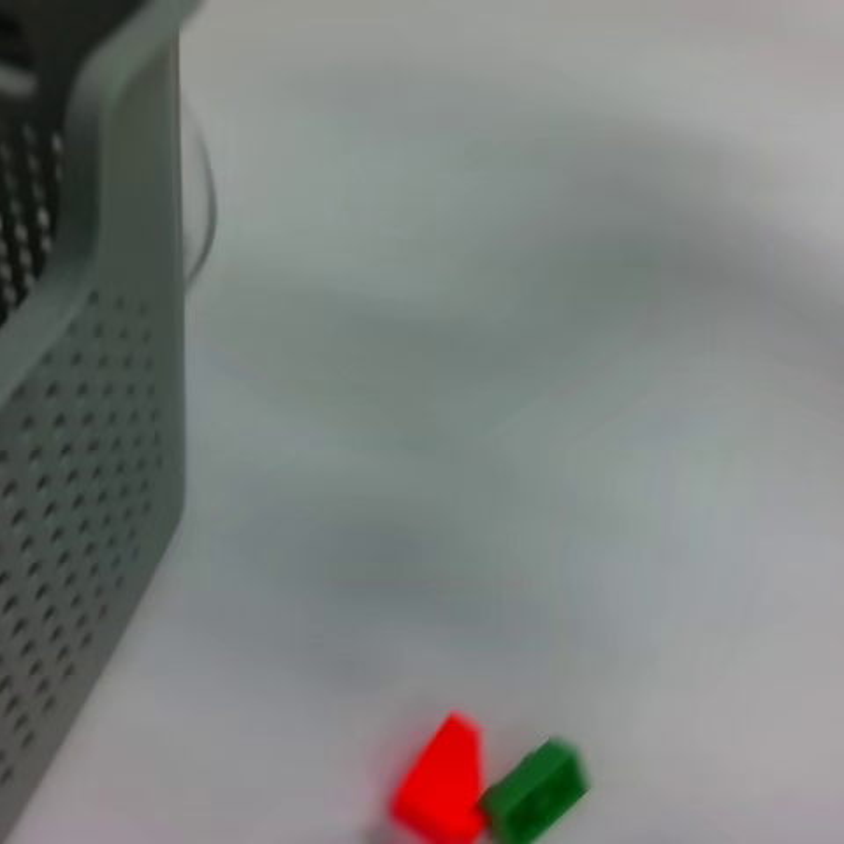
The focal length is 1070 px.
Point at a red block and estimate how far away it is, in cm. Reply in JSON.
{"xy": [435, 804], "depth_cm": 28.8}
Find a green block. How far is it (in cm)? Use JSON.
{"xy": [524, 804], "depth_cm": 29.3}
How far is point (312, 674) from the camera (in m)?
0.33
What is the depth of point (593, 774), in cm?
31.0
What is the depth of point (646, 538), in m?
0.36
